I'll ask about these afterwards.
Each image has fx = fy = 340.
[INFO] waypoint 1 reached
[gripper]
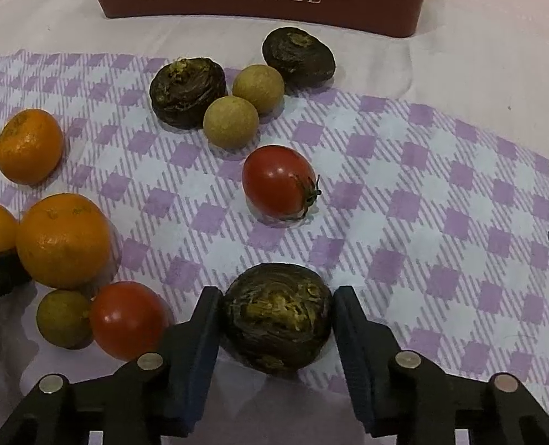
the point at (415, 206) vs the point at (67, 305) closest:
The point at (67, 305).
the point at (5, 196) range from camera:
15.8 centimetres.
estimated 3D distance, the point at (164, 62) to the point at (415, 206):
16.0 centimetres.
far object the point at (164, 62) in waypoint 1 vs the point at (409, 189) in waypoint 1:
The point at (164, 62) in waypoint 1.
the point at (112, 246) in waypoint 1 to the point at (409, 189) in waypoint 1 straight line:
13.5 centimetres.
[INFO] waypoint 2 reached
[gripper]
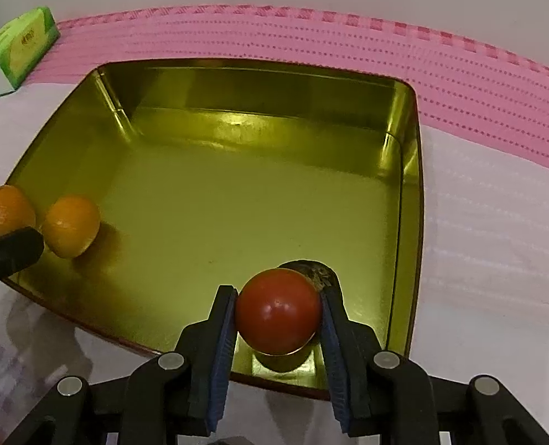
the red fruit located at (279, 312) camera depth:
10.1 centimetres.
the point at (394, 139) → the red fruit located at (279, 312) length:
16.3 centimetres.
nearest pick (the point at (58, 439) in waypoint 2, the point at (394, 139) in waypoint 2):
The point at (58, 439) in waypoint 2.
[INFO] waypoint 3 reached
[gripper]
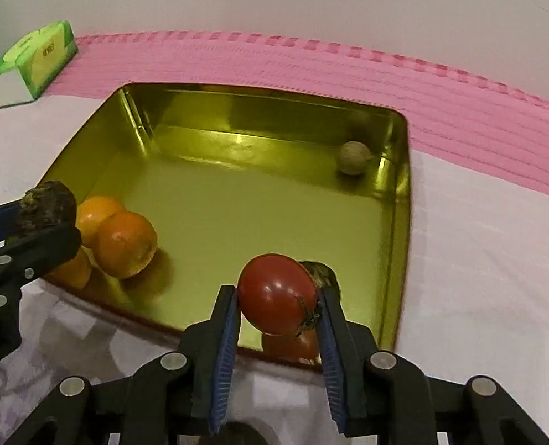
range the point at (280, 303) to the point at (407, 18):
35.0 centimetres.
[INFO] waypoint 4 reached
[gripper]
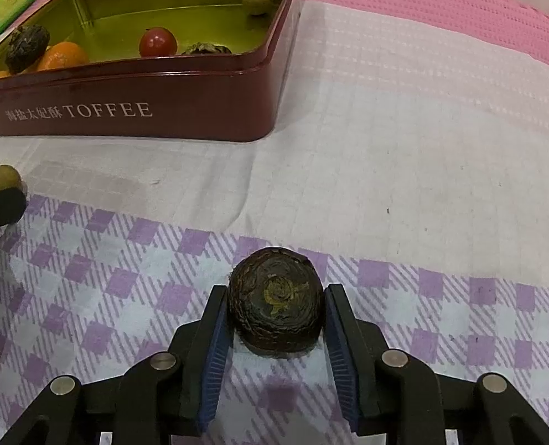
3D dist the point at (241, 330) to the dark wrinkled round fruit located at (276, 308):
1.5 centimetres.
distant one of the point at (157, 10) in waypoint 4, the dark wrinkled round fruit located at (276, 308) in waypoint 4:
The point at (157, 10) in waypoint 4.
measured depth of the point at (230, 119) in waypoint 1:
13.8 centimetres.
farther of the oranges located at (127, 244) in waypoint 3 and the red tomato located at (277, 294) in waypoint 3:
The oranges.
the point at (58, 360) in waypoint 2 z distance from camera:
16.0 centimetres.
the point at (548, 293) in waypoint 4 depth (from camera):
12.2 centimetres.
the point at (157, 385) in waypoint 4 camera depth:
7.1 centimetres.
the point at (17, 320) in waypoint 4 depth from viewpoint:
12.4 centimetres.
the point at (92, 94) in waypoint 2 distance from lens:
22.7 centimetres.
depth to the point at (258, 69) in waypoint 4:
14.0 centimetres.
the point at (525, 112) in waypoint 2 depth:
23.0 centimetres.
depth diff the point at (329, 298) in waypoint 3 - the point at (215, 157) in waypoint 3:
-15.8 centimetres.
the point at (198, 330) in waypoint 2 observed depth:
9.2 centimetres.
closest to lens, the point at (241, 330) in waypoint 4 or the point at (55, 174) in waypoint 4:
The point at (241, 330) in waypoint 4.
